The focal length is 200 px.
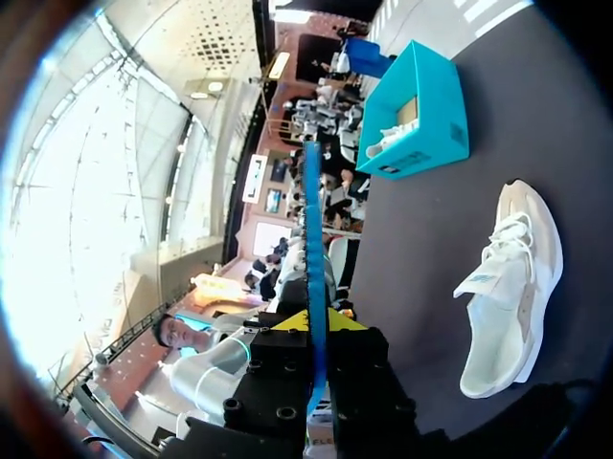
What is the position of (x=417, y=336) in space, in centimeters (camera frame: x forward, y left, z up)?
(39.6, -23.1, -24.0)

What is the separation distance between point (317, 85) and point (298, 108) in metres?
2.109

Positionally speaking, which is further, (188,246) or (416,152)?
(188,246)

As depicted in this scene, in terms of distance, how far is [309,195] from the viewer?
0.092 metres

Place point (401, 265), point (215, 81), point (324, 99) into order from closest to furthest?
point (401, 265), point (324, 99), point (215, 81)

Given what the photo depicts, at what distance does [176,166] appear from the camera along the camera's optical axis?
4.559m

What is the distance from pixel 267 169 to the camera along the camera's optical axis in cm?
643.9

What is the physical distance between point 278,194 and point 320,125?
9.545 ft

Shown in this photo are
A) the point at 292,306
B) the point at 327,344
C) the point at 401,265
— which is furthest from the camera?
the point at 401,265

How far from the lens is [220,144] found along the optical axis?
5550 millimetres

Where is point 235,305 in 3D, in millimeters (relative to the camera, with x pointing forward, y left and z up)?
(4323, 2021, -1682)

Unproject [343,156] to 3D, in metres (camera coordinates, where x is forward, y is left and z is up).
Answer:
(1.737, -0.216, 0.722)

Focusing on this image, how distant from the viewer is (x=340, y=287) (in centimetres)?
155.1

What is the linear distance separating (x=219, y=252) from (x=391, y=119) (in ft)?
23.947

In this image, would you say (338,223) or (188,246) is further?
(188,246)

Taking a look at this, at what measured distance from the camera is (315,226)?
8.9cm

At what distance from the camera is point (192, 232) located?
5.571m

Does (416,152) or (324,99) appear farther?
(324,99)

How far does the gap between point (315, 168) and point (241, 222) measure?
7.262 meters

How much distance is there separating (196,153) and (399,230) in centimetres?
646.9

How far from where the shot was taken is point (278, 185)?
648.2 centimetres

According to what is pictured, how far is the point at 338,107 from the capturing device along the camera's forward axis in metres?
3.918

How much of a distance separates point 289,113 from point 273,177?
2259mm
